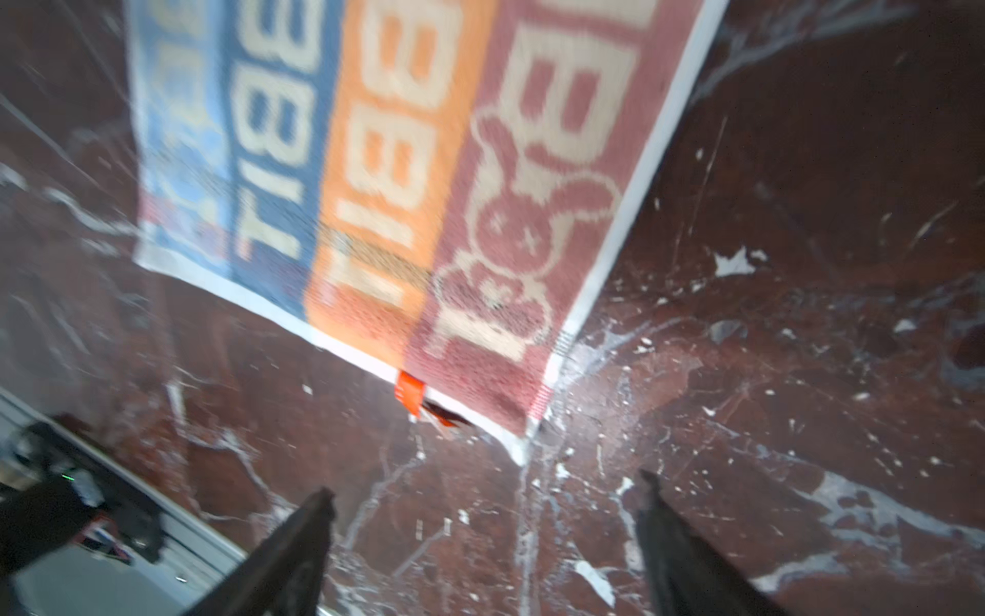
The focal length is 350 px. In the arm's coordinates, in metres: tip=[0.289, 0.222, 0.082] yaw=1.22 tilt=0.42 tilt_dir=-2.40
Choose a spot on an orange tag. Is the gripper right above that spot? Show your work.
Orange tag: pixel (408, 390)
Going straight down, the gripper lands at: (528, 393)
Error right in the image ≈ -0.064 m
Error up in the image ≈ -0.014 m
Image right, in the arm's axes = (cos(yaw), sin(yaw)) = (cos(1.22), sin(1.22)) = (0.344, 0.939)
Image up, in the arm's axes = (-sin(yaw), cos(yaw)) = (-0.939, 0.344)
Move = error right × image right + error up × image up = -0.064 × (0.344, 0.939) + (-0.014) × (-0.939, 0.344) = (-0.009, -0.065) m
New position = tip + move = (0.289, 0.222) + (-0.009, -0.065) = (0.280, 0.157) m
Length of the move = √((-0.009)² + (-0.065)²) = 0.066 m
Lined up (within 0.02 m)? 0.066 ≥ 0.02, so no
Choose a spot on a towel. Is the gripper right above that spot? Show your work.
Towel: pixel (398, 161)
Going straight down, the gripper lands at: (528, 393)
Error right in the image ≈ -0.062 m
Error up in the image ≈ 0.090 m
Image right, in the arm's axes = (cos(yaw), sin(yaw)) = (cos(1.22), sin(1.22)) = (0.344, 0.939)
Image up, in the arm's axes = (-sin(yaw), cos(yaw)) = (-0.939, 0.344)
Move = error right × image right + error up × image up = -0.062 × (0.344, 0.939) + 0.090 × (-0.939, 0.344) = (-0.106, -0.027) m
New position = tip + move = (0.289, 0.222) + (-0.106, -0.027) = (0.183, 0.195) m
Length of the move = √((-0.106)² + (-0.027)²) = 0.109 m
Lined up (within 0.02 m)? 0.109 ≥ 0.02, so no
